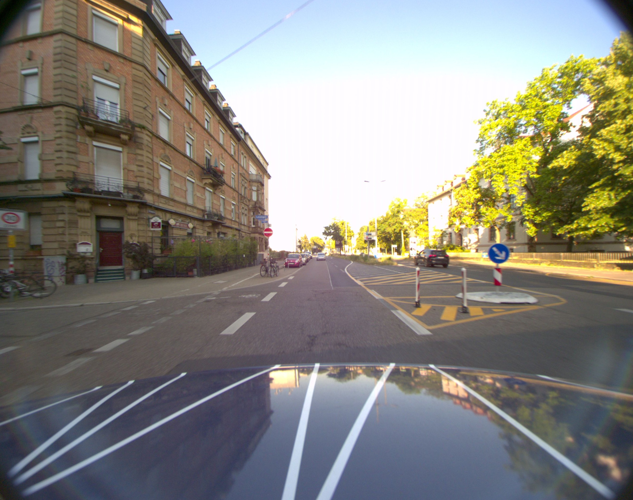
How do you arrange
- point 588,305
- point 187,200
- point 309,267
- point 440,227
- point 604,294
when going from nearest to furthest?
1. point 588,305
2. point 604,294
3. point 187,200
4. point 309,267
5. point 440,227

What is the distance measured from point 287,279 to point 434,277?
9167 millimetres

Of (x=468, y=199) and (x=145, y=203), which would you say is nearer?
(x=145, y=203)

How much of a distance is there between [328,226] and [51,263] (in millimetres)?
56750

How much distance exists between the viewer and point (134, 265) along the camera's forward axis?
12622 mm

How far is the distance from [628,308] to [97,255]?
72.3 feet

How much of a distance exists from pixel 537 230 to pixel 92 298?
1389 inches

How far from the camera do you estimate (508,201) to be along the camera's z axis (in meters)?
31.2

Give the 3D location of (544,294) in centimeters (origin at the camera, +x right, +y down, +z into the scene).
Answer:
(873, 162, 857)

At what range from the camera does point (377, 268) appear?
2176cm

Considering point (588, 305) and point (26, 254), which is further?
point (26, 254)

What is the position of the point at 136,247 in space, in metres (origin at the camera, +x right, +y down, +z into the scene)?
(-10.28, -0.26, 12.59)

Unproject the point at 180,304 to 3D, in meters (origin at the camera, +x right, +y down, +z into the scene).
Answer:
(-4.70, 1.78, 7.59)

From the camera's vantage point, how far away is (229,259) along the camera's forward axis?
17.1 meters

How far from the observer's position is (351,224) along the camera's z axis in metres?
62.2

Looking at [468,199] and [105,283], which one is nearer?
[105,283]

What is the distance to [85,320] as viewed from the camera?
19.3 feet

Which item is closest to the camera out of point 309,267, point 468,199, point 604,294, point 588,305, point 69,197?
point 588,305

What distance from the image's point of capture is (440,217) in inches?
1961

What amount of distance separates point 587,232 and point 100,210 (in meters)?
32.0

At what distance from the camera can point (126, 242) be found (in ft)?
41.1

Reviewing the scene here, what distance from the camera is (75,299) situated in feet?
27.5

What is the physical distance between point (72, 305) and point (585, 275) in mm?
26726
